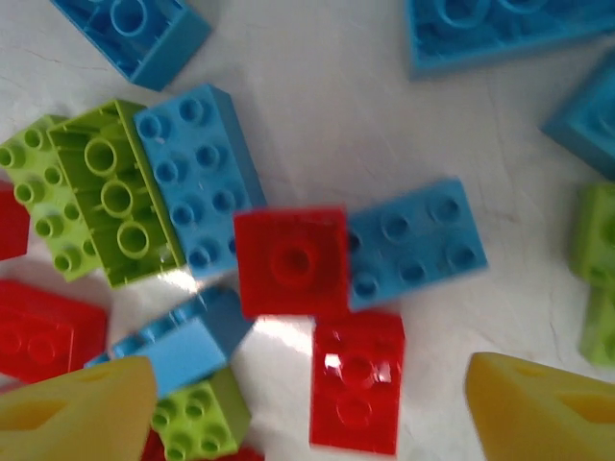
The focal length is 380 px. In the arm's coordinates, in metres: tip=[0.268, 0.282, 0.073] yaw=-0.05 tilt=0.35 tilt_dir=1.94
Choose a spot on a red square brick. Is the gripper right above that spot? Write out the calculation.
Red square brick: pixel (290, 262)
Where the gripper would land: (325, 315)
Error right in the picture ≈ -0.008 m
Error up in the picture ≈ 0.024 m
Picture right, in the arm's axes = (cos(yaw), sin(yaw)) = (cos(-0.05), sin(-0.05)) = (0.999, -0.050)
Picture up, in the arm's axes = (-sin(yaw), cos(yaw)) = (0.050, 0.999)
Move = error right × picture right + error up × picture up = -0.008 × (0.999, -0.050) + 0.024 × (0.050, 0.999) = (-0.007, 0.024) m
Goal = tip + move = (0.268, 0.282) + (-0.007, 0.024) = (0.261, 0.306) m
Distance to move = √((-0.007)² + 0.024²) = 0.025 m
Lined up (within 0.02 m)? 0.025 ≥ 0.02, so no
